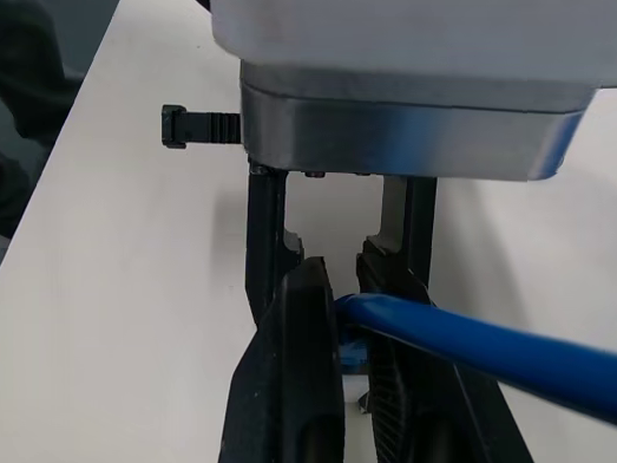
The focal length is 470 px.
Query: distance camera pixel (473, 333)
Give it in centimetres. Answer in a sentence.
Result: From where the picture was taken, pixel (473, 333) is about 5.4 centimetres away.
Query: Given pixel (523, 314) and pixel (131, 85), return the one farther from the camera. Answer in a sentence.
Result: From the camera's viewpoint, the farther of pixel (523, 314) and pixel (131, 85) is pixel (131, 85).
Query: What is the depth value of pixel (170, 379) (centimetres)? Answer in a sentence.
Result: Pixel (170, 379) lies at roughly 14.8 centimetres from the camera.
Query: How far does the camera sit from pixel (132, 13) (centimetres)? Answer in a sentence.
Result: In camera coordinates, pixel (132, 13) has a depth of 24.8 centimetres.
